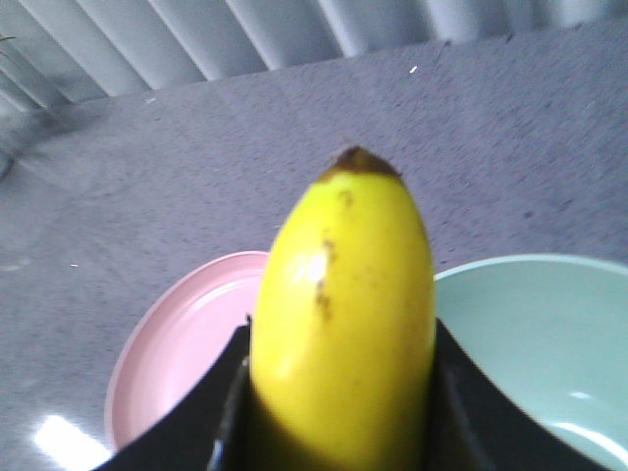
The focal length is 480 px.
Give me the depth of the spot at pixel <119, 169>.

Approximately 78.2 centimeters

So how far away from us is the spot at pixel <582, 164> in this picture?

Approximately 36.8 centimeters

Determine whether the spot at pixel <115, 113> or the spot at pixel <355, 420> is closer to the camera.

The spot at pixel <355, 420>

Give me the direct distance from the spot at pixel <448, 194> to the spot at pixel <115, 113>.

Approximately 78.2 centimeters

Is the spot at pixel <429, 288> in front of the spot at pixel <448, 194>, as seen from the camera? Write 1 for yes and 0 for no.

1

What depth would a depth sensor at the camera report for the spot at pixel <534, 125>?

Approximately 41.6 centimeters

